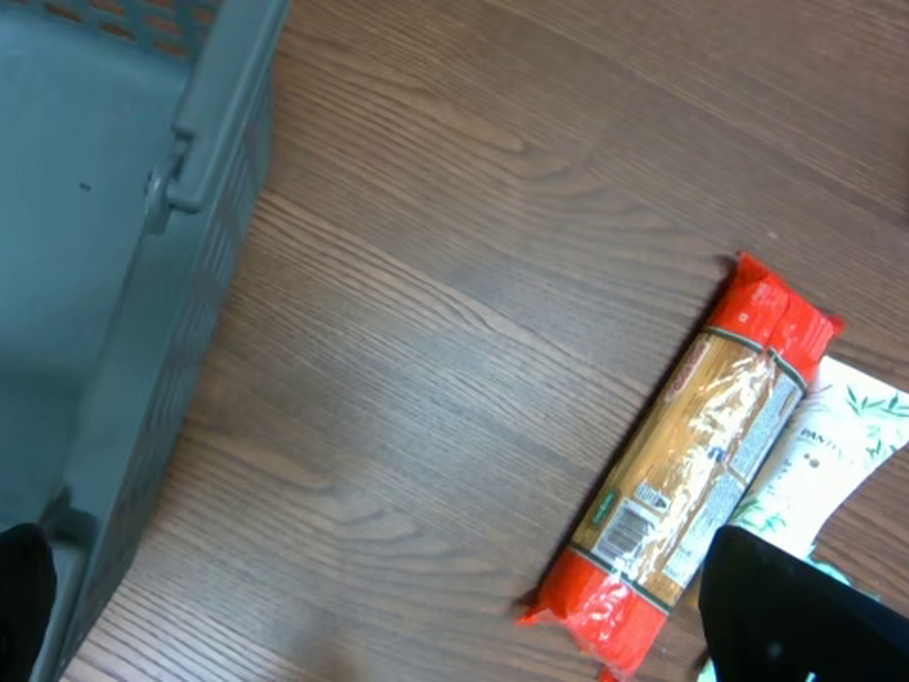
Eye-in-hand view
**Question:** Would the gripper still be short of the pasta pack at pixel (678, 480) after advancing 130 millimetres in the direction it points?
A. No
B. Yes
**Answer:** B

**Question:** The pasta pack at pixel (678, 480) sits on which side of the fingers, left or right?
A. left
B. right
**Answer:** B

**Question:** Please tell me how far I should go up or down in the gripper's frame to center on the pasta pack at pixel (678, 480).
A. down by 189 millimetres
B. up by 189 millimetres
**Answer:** A

